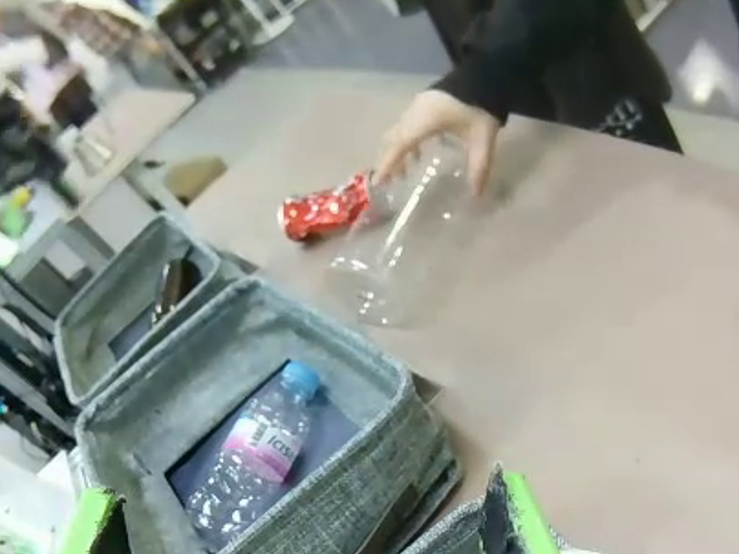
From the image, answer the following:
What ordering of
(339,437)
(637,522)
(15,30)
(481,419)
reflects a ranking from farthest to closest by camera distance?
(15,30)
(339,437)
(481,419)
(637,522)

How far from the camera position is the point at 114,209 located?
2700 mm

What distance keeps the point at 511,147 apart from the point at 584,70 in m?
0.553

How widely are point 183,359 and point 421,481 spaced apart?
292 mm

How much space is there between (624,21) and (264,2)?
4.422 metres

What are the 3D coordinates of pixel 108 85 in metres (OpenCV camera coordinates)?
(-1.806, -1.401, 4.350)

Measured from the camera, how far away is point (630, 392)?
41.3 centimetres

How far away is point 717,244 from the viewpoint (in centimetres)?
45.3

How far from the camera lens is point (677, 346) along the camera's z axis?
1.365 feet

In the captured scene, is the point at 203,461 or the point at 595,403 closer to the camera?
the point at 595,403

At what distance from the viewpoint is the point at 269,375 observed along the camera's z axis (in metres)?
0.620

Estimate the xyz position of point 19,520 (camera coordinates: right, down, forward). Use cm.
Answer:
(-50.2, 34.8, 82.1)

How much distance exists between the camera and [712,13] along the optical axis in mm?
2176

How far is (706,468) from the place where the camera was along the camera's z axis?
348mm

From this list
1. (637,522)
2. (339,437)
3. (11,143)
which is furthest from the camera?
(11,143)

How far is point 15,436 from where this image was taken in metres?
2.276

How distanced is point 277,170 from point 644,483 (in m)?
0.725

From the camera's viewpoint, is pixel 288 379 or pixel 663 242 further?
pixel 288 379

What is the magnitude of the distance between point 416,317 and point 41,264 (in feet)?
6.451

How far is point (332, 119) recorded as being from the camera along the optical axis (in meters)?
0.974

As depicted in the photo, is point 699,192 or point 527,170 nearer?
point 699,192

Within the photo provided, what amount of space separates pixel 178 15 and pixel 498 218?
466.2 centimetres

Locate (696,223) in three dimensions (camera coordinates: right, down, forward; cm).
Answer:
(25.4, -4.5, 47.5)
